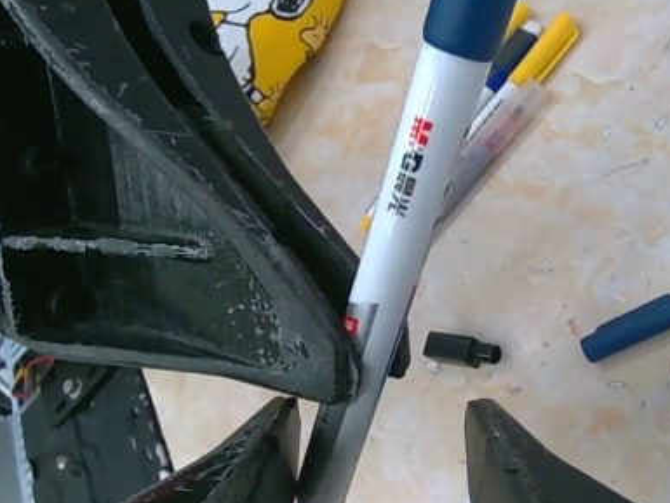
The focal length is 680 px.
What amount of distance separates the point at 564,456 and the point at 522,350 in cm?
4.9

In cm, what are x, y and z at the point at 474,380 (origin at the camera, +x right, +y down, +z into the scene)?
(6.1, 5.6, 29.2)

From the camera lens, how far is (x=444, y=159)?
9.8 centimetres

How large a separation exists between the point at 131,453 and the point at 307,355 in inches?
13.65

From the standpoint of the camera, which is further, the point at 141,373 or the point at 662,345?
the point at 141,373

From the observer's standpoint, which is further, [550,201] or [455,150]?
[550,201]

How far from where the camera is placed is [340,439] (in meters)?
0.125

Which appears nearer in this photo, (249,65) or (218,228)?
(218,228)

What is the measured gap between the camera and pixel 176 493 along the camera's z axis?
9.3 centimetres

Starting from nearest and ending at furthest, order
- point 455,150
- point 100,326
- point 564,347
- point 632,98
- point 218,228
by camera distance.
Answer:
point 455,150 → point 218,228 → point 100,326 → point 564,347 → point 632,98

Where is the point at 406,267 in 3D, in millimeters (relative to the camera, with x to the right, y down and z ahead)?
(11, 3, 108)

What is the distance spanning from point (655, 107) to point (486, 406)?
0.691ft

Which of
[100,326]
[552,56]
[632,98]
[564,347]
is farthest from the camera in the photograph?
[552,56]

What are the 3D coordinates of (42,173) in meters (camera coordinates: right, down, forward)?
(-0.060, -0.016, 0.148)

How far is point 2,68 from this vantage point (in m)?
0.141

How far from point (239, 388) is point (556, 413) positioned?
0.190 meters

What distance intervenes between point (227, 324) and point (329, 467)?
3.3cm

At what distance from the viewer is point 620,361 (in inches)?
9.97

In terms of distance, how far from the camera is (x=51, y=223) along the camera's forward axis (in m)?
0.151

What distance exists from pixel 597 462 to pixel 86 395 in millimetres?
349

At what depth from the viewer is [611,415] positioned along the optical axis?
24.7 centimetres

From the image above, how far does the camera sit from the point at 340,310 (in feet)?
0.401

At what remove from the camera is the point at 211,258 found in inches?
5.00
